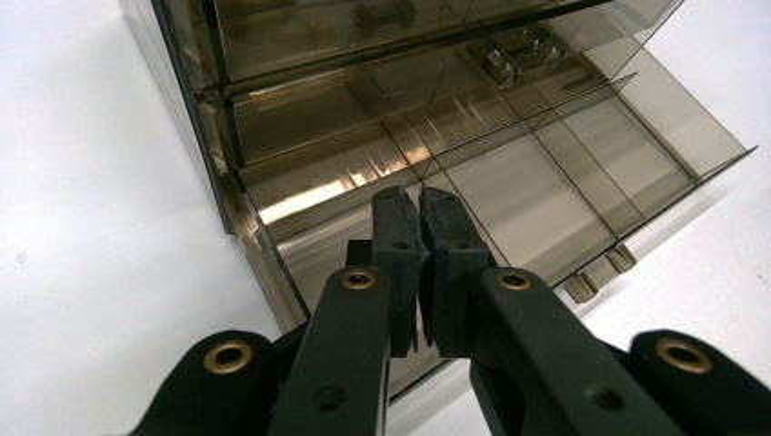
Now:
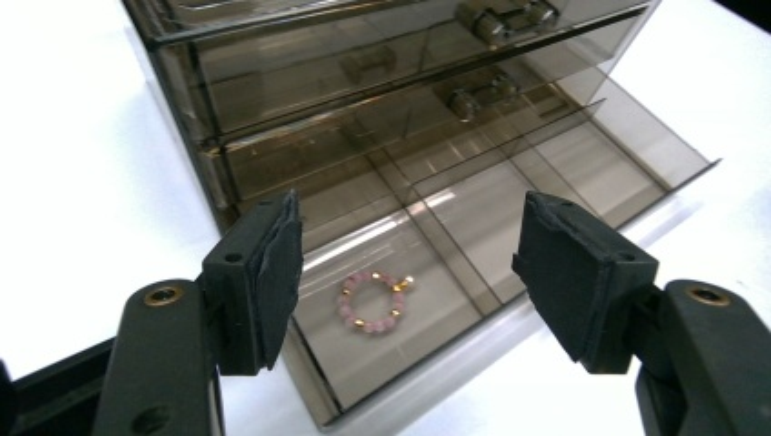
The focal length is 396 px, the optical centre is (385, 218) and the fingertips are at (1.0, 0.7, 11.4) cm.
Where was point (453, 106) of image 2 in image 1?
[490, 68]
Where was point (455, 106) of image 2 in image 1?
[492, 68]
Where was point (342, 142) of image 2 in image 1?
[355, 103]
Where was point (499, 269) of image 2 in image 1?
[523, 252]
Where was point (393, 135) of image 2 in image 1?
[418, 97]
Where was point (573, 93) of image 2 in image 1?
[601, 65]
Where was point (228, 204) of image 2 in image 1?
[229, 169]
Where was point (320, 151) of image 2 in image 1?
[332, 112]
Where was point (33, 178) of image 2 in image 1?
out of view
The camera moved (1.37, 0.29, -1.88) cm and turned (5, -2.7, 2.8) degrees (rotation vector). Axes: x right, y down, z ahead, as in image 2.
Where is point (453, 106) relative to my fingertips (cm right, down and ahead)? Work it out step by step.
Match in image 1: (490, 68)
Lens distortion: small
Corrected for the turn = (490, 68) rotated by (-5, 2.7, -2.8) degrees = (500, 99)
Parallax in x = 500 - 453 = 47 px
Pixels from centre = 500 - 385 = 115 px
Depth = (focal length × move right - pixels from centre × move ahead) / parallax = (396 × 1.37 - 115 × (-1.88)) / 47 = (542.52 - (-216.2)) / 47 = 758.72 / 47 = 16.1 cm
Right of the camera = (x - centre x) × depth / focal length = (453 - 385) × 16.1 / 396 = 2.8 cm
Down from the camera = (y - centre y) × depth / focal length = (106 - 218) × 16.1 / 396 = -4.6 cm
From the fingertips = (right, down, depth) - fingertips = (2.8, -4.6, 16.1) - (1.0, 0.7, 11.4) = (1.8, -5.3, 4.7) cm
If I closed now, would that point be between the fingertips? no
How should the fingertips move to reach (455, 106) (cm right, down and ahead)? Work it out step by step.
Match in image 1: (492, 68)
Lens distortion: small
Corrected for the turn = (492, 68) rotated by (-5, 2.7, -2.8) degrees = (502, 99)
Parallax in x = 502 - 455 = 47 px
Pixels from centre = 502 - 385 = 117 px
Depth = (focal length × move right - pixels from centre × move ahead) / parallax = (396 × 1.37 - 117 × (-1.88)) / 47 = (542.52 - (-219.96)) / 47 = 762.48 / 47 = 16.2 cm
Right of the camera = (x - centre x) × depth / focal length = (455 - 385) × 16.2 / 396 = 2.9 cm
Down from the camera = (y - centre y) × depth / focal length = (106 - 218) × 16.2 / 396 = -4.6 cm
From the fingertips = (right, down, depth) - fingertips = (2.9, -4.6, 16.2) - (1.0, 0.7, 11.4) = (1.9, -5.3, 4.8) cm
If I closed now, would that point be between the fingertips? no
